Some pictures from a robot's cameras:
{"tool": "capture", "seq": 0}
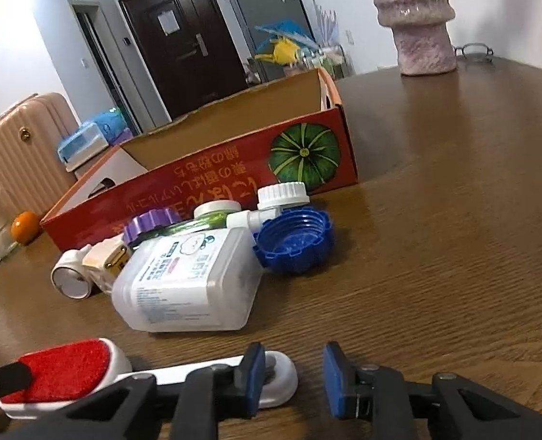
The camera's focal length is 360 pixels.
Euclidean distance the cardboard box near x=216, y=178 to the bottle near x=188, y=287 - 12.8 cm
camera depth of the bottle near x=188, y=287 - 18.7 cm
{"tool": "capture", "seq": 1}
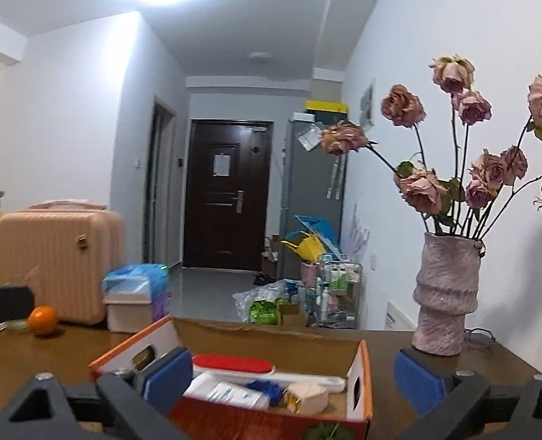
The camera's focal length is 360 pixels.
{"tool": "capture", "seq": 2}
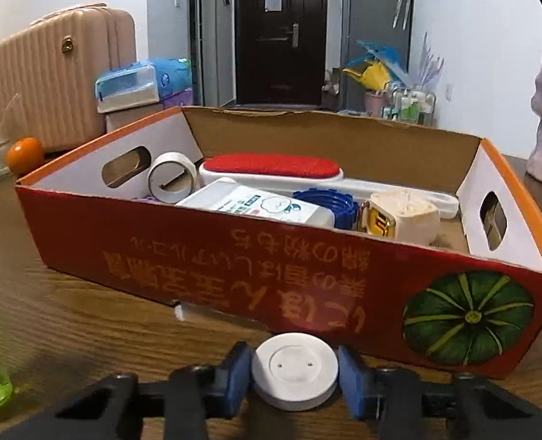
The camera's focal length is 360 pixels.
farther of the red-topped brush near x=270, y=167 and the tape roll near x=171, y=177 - The tape roll
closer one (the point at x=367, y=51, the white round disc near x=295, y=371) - The white round disc near x=295, y=371
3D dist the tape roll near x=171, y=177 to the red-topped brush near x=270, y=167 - 11.3 cm
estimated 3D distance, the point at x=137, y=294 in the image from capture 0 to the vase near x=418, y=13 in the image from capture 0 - 56.3 cm
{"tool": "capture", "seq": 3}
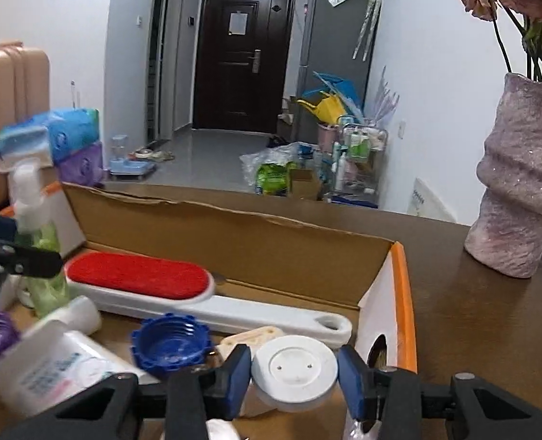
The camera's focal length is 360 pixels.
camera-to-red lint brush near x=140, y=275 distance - 25.6 cm
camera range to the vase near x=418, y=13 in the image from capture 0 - 47.2 cm
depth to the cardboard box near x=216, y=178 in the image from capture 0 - 29.4 cm
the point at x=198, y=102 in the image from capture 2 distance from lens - 374.6 cm
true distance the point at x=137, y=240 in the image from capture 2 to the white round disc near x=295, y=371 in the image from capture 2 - 10.2 cm
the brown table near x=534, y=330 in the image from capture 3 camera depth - 27.2 cm
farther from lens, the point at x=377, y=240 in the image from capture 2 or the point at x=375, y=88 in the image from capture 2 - The point at x=375, y=88 in the image from capture 2
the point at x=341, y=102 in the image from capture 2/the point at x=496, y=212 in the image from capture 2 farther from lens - The point at x=341, y=102 in the image from capture 2
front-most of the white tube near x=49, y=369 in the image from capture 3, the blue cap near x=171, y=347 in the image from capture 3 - The white tube
